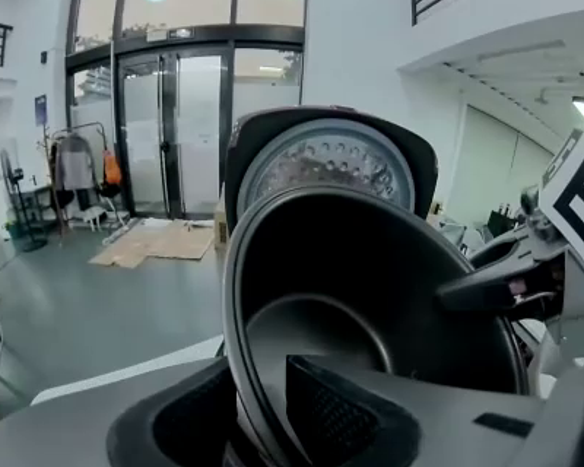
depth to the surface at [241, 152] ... 23 cm.
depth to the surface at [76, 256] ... 181 cm.
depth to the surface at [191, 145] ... 270 cm.
